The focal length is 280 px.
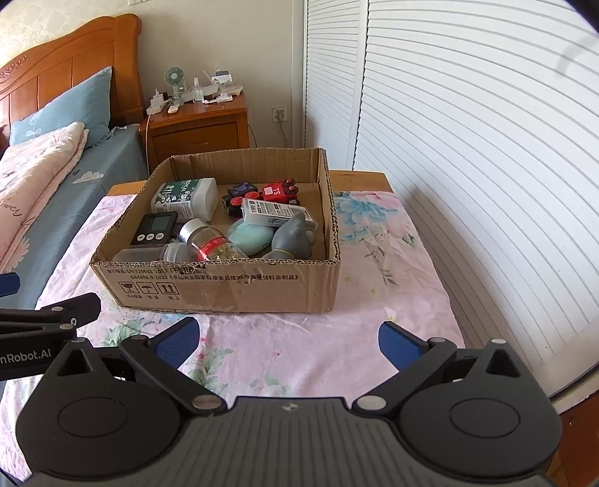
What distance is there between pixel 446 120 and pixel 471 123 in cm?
6.4

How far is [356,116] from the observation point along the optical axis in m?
0.72

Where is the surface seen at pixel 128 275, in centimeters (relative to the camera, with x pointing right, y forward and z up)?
(-15.6, 23.9, -1.8)

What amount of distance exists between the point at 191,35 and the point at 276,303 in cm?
143.9

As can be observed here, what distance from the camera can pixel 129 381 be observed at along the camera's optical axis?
5.7 cm

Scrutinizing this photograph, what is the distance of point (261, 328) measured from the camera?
0.27 m

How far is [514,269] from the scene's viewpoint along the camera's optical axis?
301 mm

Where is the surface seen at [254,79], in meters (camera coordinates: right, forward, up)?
(-0.185, 1.254, 0.937)

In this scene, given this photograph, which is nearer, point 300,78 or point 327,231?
point 327,231

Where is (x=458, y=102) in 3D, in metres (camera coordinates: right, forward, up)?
(0.274, 0.341, 0.251)

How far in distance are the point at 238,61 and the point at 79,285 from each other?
1351 mm

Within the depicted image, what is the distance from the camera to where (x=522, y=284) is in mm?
287

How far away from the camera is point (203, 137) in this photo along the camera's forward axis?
1061 mm

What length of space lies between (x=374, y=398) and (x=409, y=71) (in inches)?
23.57

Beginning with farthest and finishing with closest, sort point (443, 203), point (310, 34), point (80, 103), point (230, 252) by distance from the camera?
1. point (310, 34)
2. point (80, 103)
3. point (443, 203)
4. point (230, 252)

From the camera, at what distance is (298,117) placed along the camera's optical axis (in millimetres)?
1441

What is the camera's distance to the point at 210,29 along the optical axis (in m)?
1.00

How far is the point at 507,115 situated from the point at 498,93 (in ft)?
0.11

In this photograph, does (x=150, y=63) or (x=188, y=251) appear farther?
(x=150, y=63)

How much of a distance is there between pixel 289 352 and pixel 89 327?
241 mm

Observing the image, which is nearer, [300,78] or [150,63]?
[150,63]

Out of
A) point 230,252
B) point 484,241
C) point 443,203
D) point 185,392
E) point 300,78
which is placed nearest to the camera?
point 185,392

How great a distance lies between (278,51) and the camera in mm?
1160
